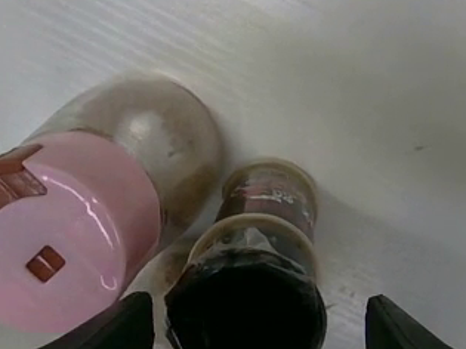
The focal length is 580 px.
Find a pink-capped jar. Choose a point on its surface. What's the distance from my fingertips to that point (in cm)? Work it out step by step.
Where the fingertips would meet: pixel (256, 308), depth: about 14.9 cm
Pink-capped jar: pixel (51, 226), depth: about 13.8 cm
Ahead = object depth - fingertip depth = 13.8 - 14.9 = -1.1 cm
Right of the fingertips: about -4.9 cm
Down from the fingertips: about -2.1 cm
Distance = sqrt(ahead^2 + right^2 + down^2) = sqrt((-1.1)^2 + (-4.9)^2 + (-2.1)^2) = 5.4 cm
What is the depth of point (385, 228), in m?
0.244
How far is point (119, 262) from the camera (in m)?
0.140
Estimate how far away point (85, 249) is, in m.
0.140
